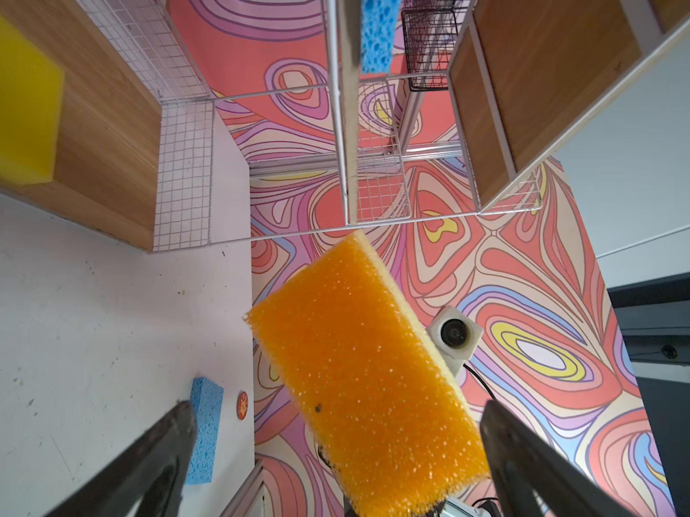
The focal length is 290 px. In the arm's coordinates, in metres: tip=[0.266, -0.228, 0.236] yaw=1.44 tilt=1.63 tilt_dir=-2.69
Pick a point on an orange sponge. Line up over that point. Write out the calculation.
Orange sponge: pixel (339, 331)
Where the gripper would land: left of the image
Error right in the image ≈ -0.022 m (measured in the arm's xy plane; from this camera angle, the point appears right of the landing spot)
Error up in the image ≈ 0.038 m
Image right, in the arm's axes = (cos(yaw), sin(yaw)) = (cos(1.44), sin(1.44)) = (0.130, 0.991)
Image up, in the arm's axes = (-sin(yaw), cos(yaw)) = (-0.991, 0.130)
Move = error right × image right + error up × image up = -0.022 × (0.130, 0.991) + 0.038 × (-0.991, 0.130) = (-0.041, -0.017) m
New position = tip + move = (0.266, -0.228) + (-0.041, -0.017) = (0.225, -0.245) m
Length of the move = √((-0.041)² + (-0.017)²) = 0.044 m
Lined up already (within 0.02 m)? 0.044 ≥ 0.02, so no
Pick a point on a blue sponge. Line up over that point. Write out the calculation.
Blue sponge: pixel (206, 393)
Where the gripper would land: left of the image
Error right in the image ≈ 0.082 m
Error up in the image ≈ 0.351 m
Image right, in the arm's axes = (cos(yaw), sin(yaw)) = (cos(1.44), sin(1.44)) = (0.130, 0.991)
Image up, in the arm's axes = (-sin(yaw), cos(yaw)) = (-0.991, 0.130)
Move = error right × image right + error up × image up = 0.082 × (0.130, 0.991) + 0.351 × (-0.991, 0.130) = (-0.337, 0.127) m
New position = tip + move = (0.266, -0.228) + (-0.337, 0.127) = (-0.071, -0.101) m
Length of the move = √((-0.337)² + 0.127²) = 0.360 m
Lined up already (within 0.02 m)? 0.360 ≥ 0.02, so no
